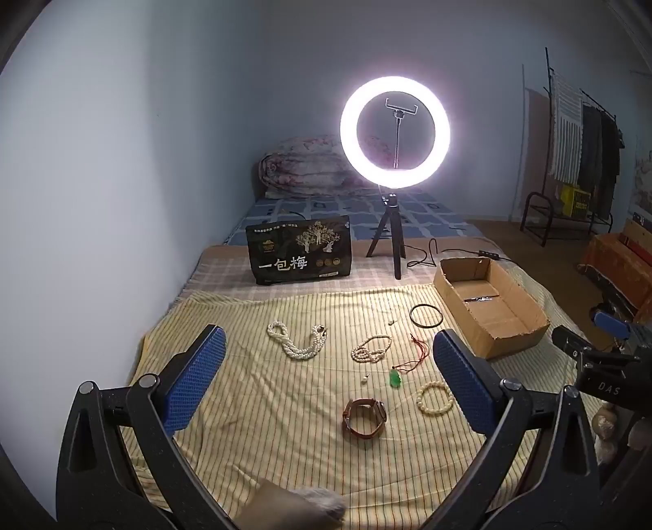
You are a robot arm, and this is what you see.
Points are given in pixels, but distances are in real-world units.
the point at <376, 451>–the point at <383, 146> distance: 51.0 inches.
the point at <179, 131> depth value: 20.5 inches.
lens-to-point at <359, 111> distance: 17.6 inches.
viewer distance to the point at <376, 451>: 9.6 inches.
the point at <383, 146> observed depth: 47.8 inches.
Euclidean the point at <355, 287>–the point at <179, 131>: 23.9 inches.
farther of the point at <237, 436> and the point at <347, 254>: The point at <347, 254>.
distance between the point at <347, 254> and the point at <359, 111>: 12.8 inches.
